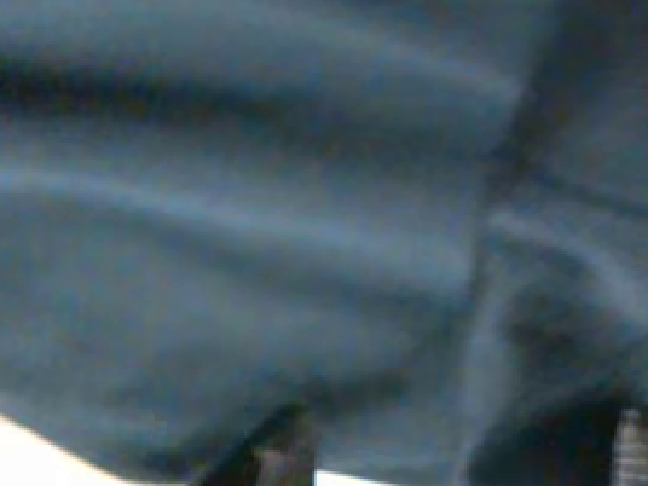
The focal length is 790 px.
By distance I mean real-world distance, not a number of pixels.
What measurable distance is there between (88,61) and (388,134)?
2.78 inches

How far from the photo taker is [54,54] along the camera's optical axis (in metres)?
0.188

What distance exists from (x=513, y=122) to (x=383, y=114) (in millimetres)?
29

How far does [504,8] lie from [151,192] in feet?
0.295

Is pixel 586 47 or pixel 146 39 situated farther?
pixel 146 39

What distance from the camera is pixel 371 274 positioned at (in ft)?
0.612

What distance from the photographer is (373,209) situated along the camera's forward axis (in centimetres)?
17.5

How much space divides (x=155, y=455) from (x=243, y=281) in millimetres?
59

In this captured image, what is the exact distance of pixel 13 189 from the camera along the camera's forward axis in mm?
202

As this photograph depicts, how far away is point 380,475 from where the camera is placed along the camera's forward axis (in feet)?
0.729

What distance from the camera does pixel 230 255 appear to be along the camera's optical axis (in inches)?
7.67

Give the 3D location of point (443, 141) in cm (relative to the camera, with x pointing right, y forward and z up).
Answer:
(2.6, 16.8, 2.2)

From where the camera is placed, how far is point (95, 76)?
0.615 feet

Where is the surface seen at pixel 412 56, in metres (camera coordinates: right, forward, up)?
(0.019, 0.161, 0.039)

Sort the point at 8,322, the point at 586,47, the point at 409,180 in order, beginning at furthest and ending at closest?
the point at 8,322 > the point at 409,180 > the point at 586,47

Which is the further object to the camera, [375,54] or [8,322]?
[8,322]

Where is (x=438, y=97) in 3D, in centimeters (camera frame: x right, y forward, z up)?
(2.5, 16.4, 3.1)

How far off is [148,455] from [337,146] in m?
0.104

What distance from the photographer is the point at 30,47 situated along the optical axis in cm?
19.0

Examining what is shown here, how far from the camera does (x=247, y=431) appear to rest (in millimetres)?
214

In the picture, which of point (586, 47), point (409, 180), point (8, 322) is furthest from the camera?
point (8, 322)
